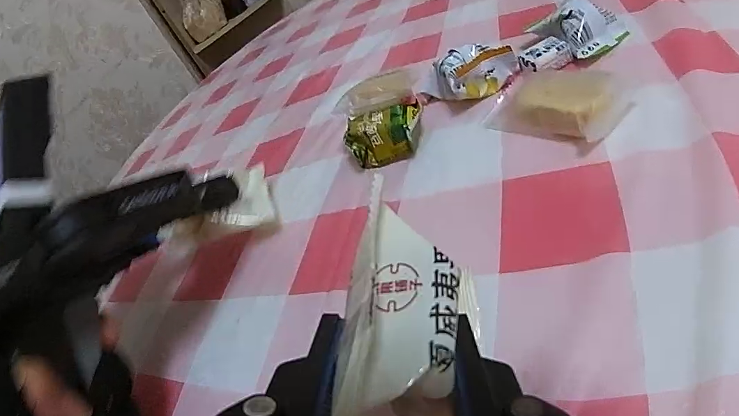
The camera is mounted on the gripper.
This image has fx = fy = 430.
Query: Given a 3 cm finger opening, is the green packet seen at column 379, row 137 narrow enough? True or false?
Result: false
Query: with the green packet seen at column 379, row 137 as reference, is the white snack packet seen at column 406, row 298 up or down in the image
Result: down
Query: does moving the green packet seen at column 379, row 137 to the white snack packet seen at column 406, row 298 mean bringing it closer to the camera or farther from the camera?
Result: closer
